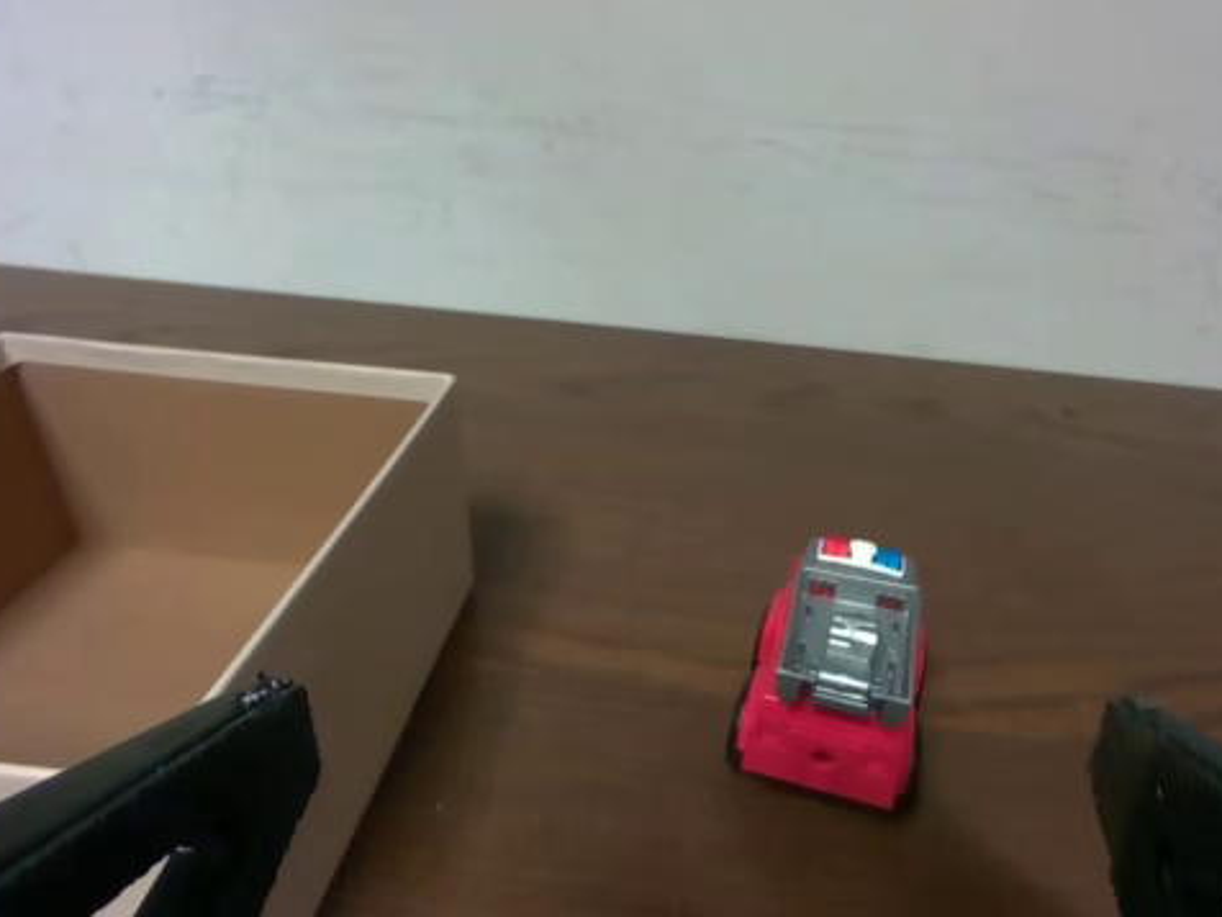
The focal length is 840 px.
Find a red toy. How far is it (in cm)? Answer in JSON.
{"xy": [825, 728], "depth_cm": 24.7}
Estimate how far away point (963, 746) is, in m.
0.306
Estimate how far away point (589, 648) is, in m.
0.336
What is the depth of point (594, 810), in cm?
27.4
